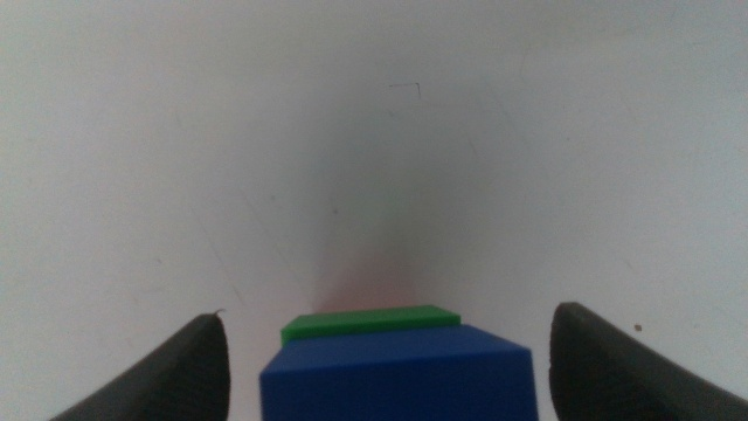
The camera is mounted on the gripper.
<question>up or down in the cam view to aim at the blue cube at pixel (x=397, y=377)</question>
<answer>Down</answer>
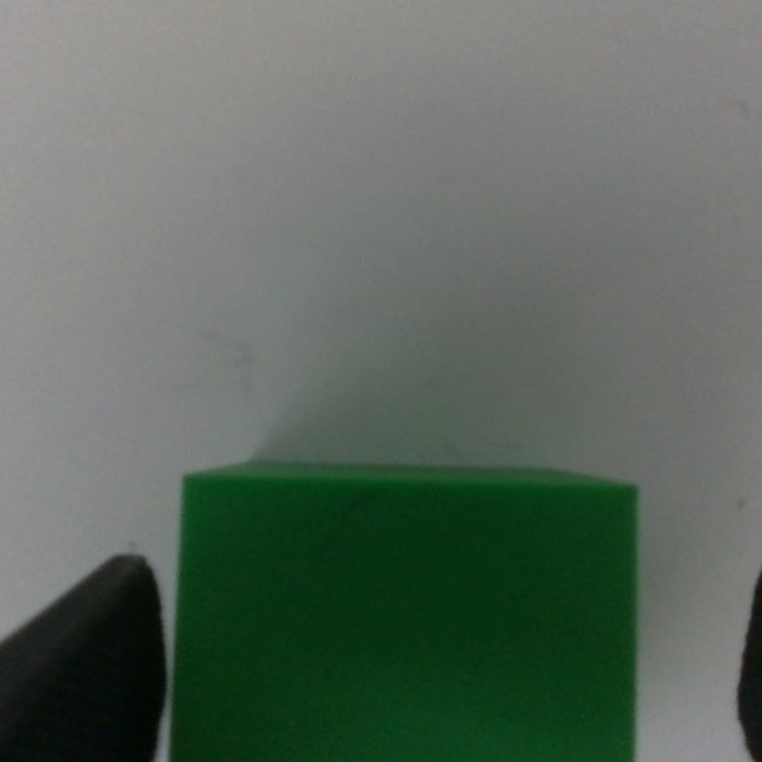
<question>up or down in the cam view to aim at the green cube at pixel (x=411, y=614)</question>
<answer>Up</answer>
